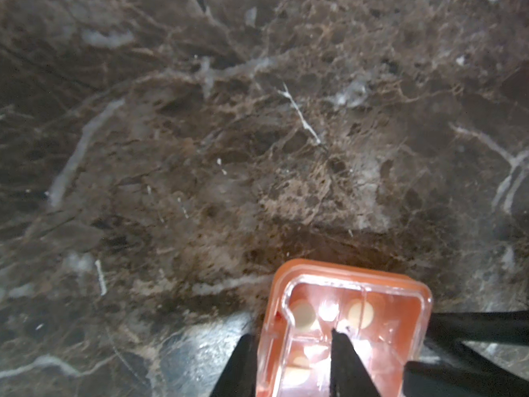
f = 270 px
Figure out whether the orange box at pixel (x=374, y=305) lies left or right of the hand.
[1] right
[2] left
1
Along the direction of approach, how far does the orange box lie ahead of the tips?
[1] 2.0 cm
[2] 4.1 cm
1
